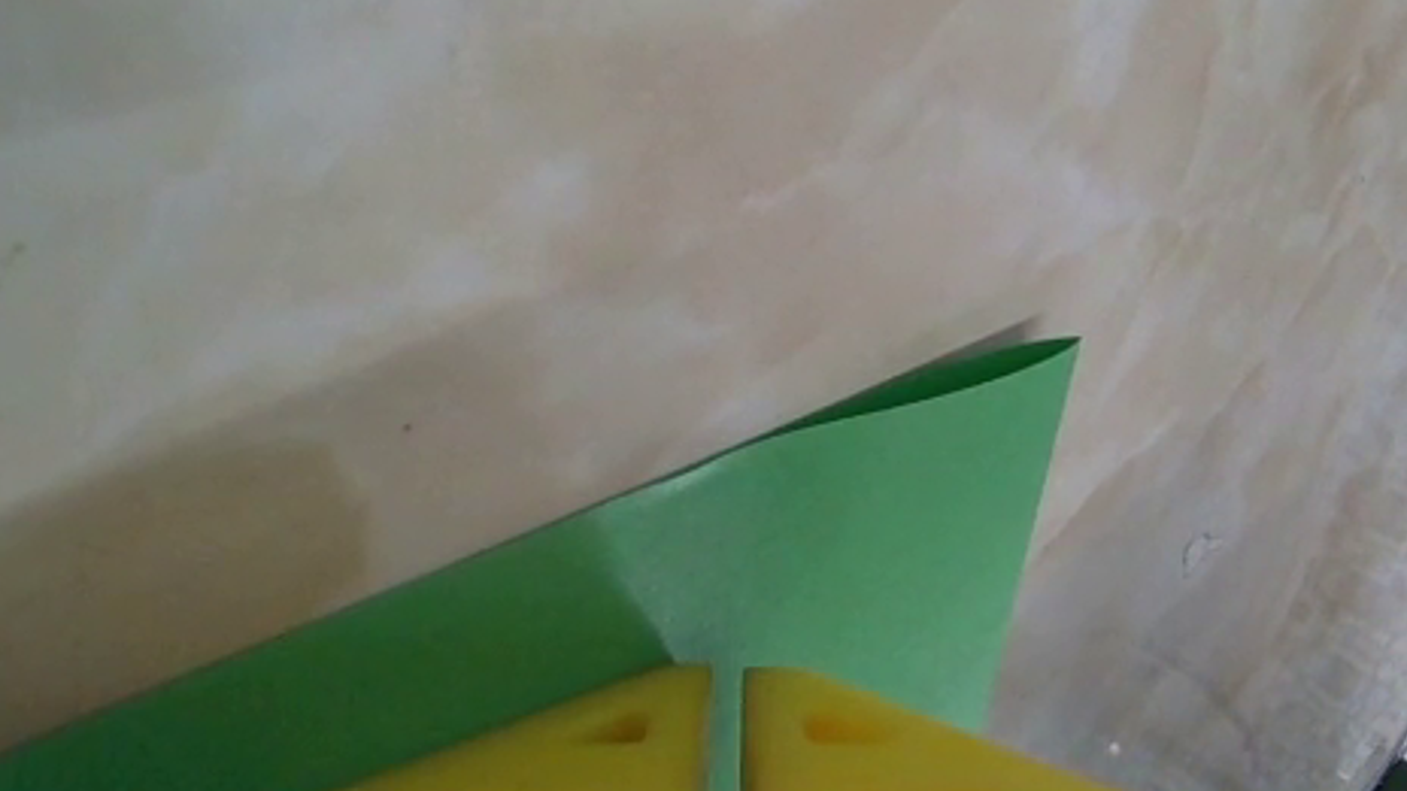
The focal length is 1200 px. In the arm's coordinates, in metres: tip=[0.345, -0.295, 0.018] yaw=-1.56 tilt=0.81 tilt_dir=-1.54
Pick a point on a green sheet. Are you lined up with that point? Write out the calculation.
Green sheet: pixel (850, 544)
Going straight down, the gripper lands at: (704, 710)
Offset right in the picture ≈ 0.016 m
Offset up in the picture ≈ 0.009 m
Picture right, in the arm's axes = (cos(yaw), sin(yaw)) = (cos(-1.56), sin(-1.56)) = (0.011, -1.000)
Picture up, in the arm's axes = (-sin(yaw), cos(yaw)) = (1.000, 0.011)
Move = offset right × picture right + offset up × picture up = 0.016 × (0.011, -1.000) + 0.009 × (1.000, 0.011) = (0.009, -0.016) m
New position = tip + move = (0.345, -0.295) + (0.009, -0.016) = (0.354, -0.311) m
Length of the move = √(0.009² + (-0.016)²) = 0.018 m
Lined up (within 0.02 m)? 0.018 < 0.02, so yes
